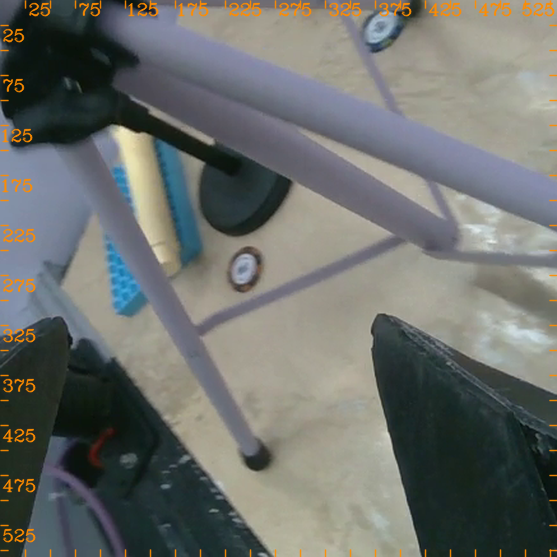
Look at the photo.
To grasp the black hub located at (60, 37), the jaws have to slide left.
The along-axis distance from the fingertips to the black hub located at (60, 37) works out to 7.0 cm.
